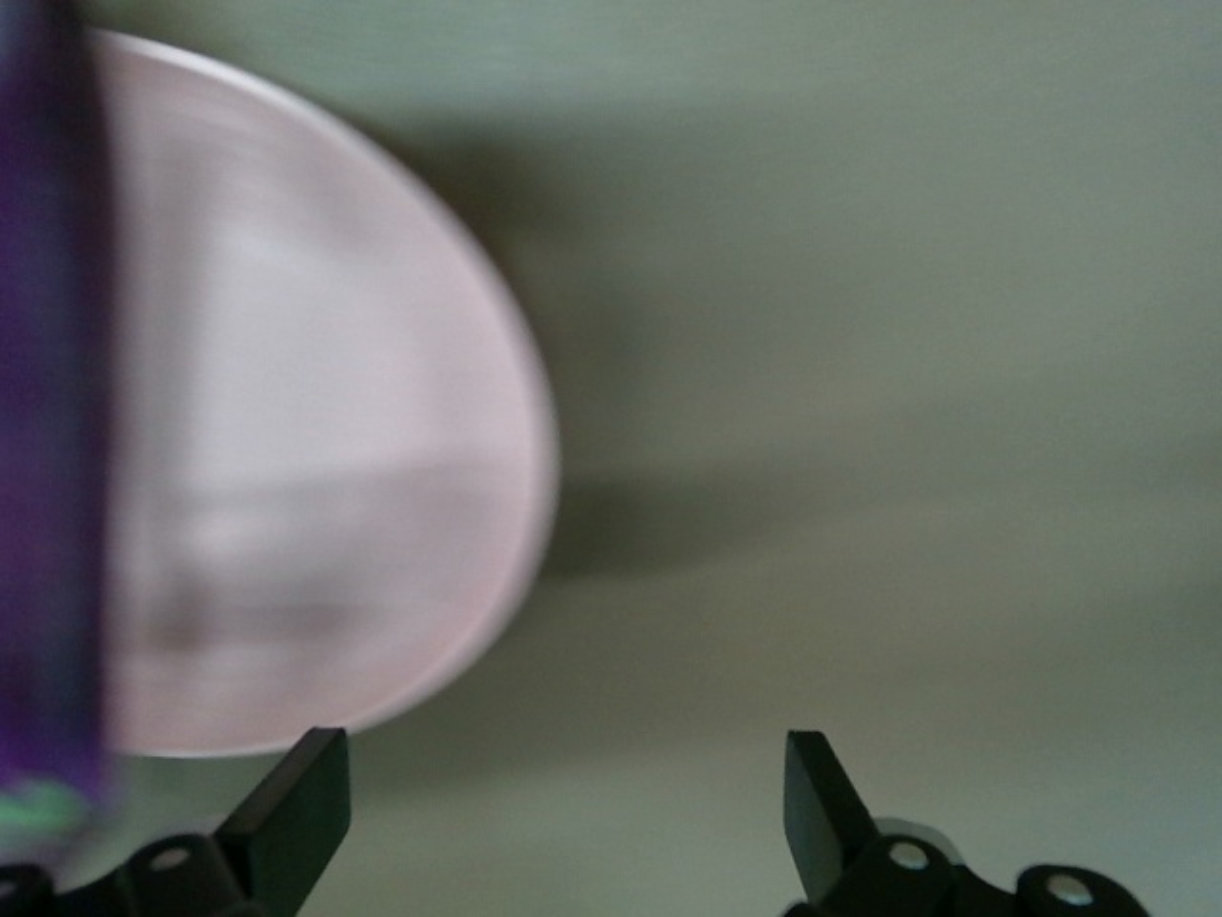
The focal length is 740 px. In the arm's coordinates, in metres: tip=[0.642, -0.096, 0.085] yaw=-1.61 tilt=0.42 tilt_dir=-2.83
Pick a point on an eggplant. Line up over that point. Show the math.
Eggplant: at (48, 421)
Going straight down, the gripper lands at: (543, 538)
Error right in the image: about -0.110 m
Error up in the image: about 0.066 m
Image right, in the arm's axes = (cos(yaw), sin(yaw)) = (cos(-1.61), sin(-1.61)) = (-0.039, -0.999)
Image up, in the arm's axes = (-sin(yaw), cos(yaw)) = (0.999, -0.039)
Move = error right * image right + error up * image up = -0.110 * (-0.039, -0.999) + 0.066 * (0.999, -0.039) = (0.070, 0.107) m
New position = tip + move = (0.642, -0.096) + (0.070, 0.107) = (0.712, 0.011) m
Distance to move = sqrt(0.070^2 + 0.107^2) = 0.128 m
Lined up to begin with (within 0.02 m)? 0.128 >= 0.02, so no
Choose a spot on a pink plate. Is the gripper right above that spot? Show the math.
Pink plate: at (327, 421)
Going straight down, the gripper lands at: (543, 538)
Error right in the image: about -0.057 m
Error up in the image: about 0.049 m
Image right, in the arm's axes = (cos(yaw), sin(yaw)) = (cos(-1.61), sin(-1.61)) = (-0.039, -0.999)
Image up, in the arm's axes = (-sin(yaw), cos(yaw)) = (0.999, -0.039)
Move = error right * image right + error up * image up = -0.057 * (-0.039, -0.999) + 0.049 * (0.999, -0.039) = (0.051, 0.055) m
New position = tip + move = (0.642, -0.096) + (0.051, 0.055) = (0.693, -0.041) m
Distance to move = sqrt(0.051^2 + 0.055^2) = 0.075 m
Lined up (within 0.02 m)? 0.075 >= 0.02, so no
